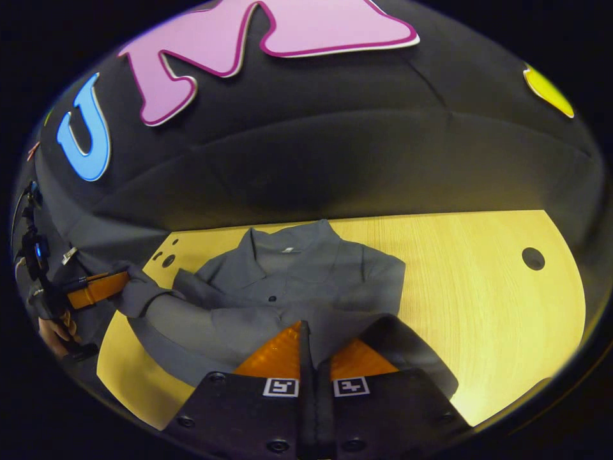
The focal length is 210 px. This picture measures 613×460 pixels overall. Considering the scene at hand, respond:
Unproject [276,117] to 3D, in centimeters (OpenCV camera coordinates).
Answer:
(-3.6, -15.1, 21.0)

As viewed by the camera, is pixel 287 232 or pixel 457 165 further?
pixel 287 232

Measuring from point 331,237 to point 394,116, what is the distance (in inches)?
9.80

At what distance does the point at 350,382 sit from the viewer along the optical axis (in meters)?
0.059

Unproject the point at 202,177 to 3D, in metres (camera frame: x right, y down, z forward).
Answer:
(-0.181, -0.104, 0.318)

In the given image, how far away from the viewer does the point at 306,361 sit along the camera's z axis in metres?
0.082

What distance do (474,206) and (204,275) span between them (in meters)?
0.578

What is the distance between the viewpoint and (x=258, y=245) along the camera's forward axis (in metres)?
0.419

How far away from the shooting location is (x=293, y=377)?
69 millimetres

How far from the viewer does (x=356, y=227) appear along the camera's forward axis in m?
0.383

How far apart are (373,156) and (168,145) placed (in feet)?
1.008

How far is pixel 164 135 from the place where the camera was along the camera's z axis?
224 millimetres

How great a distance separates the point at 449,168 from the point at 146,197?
2.017 ft

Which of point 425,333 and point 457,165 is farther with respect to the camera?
point 457,165

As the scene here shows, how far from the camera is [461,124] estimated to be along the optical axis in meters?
0.168

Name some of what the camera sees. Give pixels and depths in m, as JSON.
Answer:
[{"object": "tabletop", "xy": [474, 306], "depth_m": 0.186}, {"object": "shirt", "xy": [288, 281], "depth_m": 0.332}]

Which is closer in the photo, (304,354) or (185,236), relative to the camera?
(304,354)

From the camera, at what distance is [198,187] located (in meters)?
0.346
